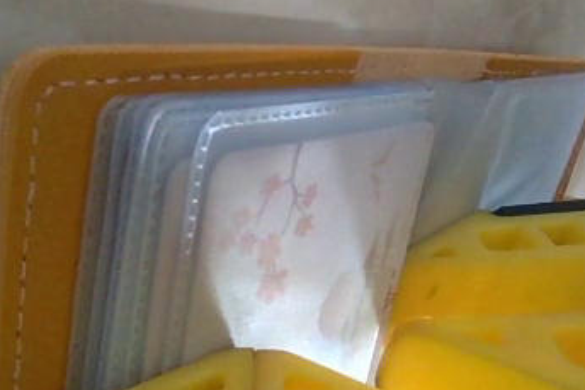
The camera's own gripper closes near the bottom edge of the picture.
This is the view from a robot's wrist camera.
The pale blossom-printed card @ (308, 220) appears at a camera distance of 4 in.
